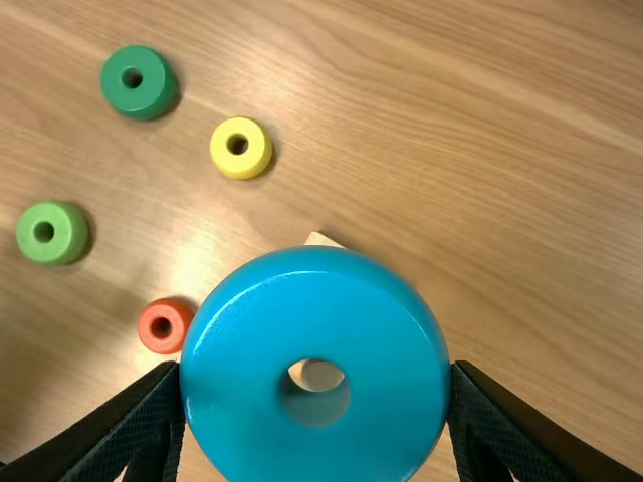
### From where this photo was taken, how far away is the spot at column 178, row 416 (inches)? Format: JSON
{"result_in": 3.5}

### How much is the distance from the spot at column 178, row 416 to the spot at column 475, row 115 (inches)? Format: JSON
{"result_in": 12.1}

### Guess how far the spot at column 555, row 318 is from the lens. [inches] Format: JSON
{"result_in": 11.9}

### For this image, is the spot at column 98, row 188 less than 30 in away from the camera? Format: JSON
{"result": true}

### How far into the scene is the spot at column 475, row 115, counting from the camera (inches)? Format: JSON
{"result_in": 12.2}

### Depth estimate for the spot at column 284, row 84, please. [inches] Format: JSON
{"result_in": 12.5}

### So how far away from us is the spot at column 505, row 216 in this picture (inches)? Format: JSON
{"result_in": 12.1}

### Estimate the camera's range to the spot at column 240, row 61. [inches] Format: JSON
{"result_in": 12.6}

